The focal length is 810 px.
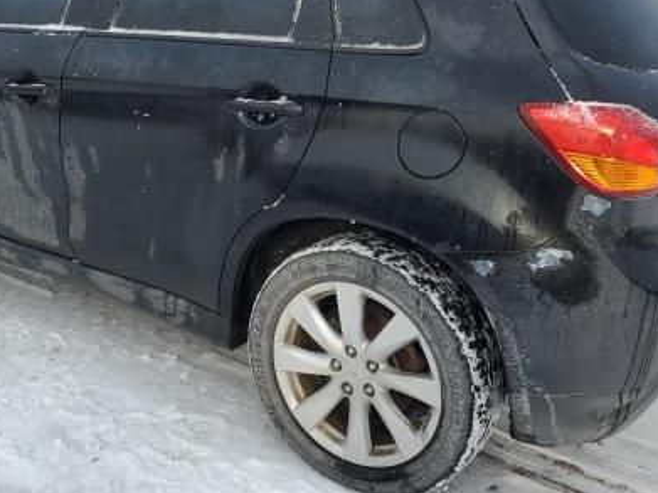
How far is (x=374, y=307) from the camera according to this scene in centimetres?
242

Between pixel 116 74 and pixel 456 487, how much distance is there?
1.74 m

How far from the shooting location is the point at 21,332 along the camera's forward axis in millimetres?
3276

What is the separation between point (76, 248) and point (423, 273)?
1.36 m

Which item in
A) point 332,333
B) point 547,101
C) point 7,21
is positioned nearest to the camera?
point 547,101

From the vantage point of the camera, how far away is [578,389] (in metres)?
2.24

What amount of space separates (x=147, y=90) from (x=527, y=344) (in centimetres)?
141

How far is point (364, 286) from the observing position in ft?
7.61

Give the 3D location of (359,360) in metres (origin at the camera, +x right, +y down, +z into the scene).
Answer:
(0.09, 0.33, 2.41)

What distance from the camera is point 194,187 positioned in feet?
8.37

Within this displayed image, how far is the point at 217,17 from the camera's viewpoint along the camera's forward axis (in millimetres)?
2527

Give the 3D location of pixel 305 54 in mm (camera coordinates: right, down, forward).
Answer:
(-69, -562, 2336)

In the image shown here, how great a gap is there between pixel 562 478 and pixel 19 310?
7.46 ft

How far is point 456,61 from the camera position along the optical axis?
2147mm

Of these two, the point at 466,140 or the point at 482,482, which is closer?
the point at 466,140

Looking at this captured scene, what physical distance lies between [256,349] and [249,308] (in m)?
0.20

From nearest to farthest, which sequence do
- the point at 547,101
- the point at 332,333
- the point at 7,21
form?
the point at 547,101 < the point at 332,333 < the point at 7,21

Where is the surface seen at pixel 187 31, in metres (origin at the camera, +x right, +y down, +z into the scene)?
(-0.46, -0.70, 2.57)

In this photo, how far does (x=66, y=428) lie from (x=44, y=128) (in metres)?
1.05

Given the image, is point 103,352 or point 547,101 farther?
point 103,352

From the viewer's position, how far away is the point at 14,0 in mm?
2976

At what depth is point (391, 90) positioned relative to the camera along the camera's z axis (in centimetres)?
221
